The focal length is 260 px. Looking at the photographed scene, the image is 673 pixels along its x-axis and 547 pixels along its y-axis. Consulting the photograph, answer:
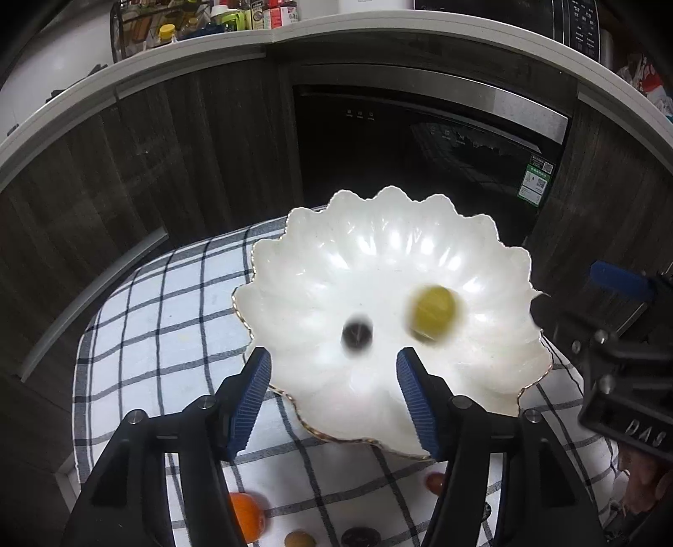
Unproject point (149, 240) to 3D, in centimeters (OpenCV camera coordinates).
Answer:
(-41.4, -10.3, 46.8)

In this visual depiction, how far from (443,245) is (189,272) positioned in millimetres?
330

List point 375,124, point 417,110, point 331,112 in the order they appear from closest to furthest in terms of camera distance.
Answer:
point 417,110 → point 375,124 → point 331,112

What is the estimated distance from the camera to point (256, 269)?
0.234 meters

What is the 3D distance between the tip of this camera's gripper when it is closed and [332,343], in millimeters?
110

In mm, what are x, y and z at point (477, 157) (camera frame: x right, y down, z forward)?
(253, -226, 361)

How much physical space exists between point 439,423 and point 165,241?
2.053ft

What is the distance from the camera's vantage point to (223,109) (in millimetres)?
442

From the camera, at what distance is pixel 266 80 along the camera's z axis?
0.470m

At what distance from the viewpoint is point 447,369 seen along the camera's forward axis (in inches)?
8.34

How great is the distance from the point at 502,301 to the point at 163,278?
425mm

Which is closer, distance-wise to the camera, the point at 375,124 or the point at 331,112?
the point at 375,124

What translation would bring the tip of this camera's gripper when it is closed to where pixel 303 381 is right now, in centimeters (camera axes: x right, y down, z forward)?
(-2.3, 4.1, 6.5)

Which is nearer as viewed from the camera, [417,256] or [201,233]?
[417,256]

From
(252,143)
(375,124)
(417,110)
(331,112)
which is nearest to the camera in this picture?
(417,110)

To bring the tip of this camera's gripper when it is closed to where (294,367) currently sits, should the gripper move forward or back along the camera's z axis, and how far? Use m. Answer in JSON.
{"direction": "forward", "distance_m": 0.073}

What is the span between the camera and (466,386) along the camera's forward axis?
0.193m

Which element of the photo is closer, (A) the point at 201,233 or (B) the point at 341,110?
(B) the point at 341,110

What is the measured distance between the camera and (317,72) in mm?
429

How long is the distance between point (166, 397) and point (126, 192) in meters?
0.425

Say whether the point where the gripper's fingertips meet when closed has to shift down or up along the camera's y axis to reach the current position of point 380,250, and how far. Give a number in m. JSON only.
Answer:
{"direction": "up", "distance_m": 0.078}

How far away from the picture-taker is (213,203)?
0.568 metres

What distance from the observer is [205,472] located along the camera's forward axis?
4.4cm

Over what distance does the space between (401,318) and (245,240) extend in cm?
23.6

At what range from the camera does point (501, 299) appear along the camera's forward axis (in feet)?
0.759

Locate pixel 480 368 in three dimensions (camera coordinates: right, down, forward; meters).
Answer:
(0.136, 0.076, 0.201)

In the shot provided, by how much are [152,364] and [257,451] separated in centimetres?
15.3
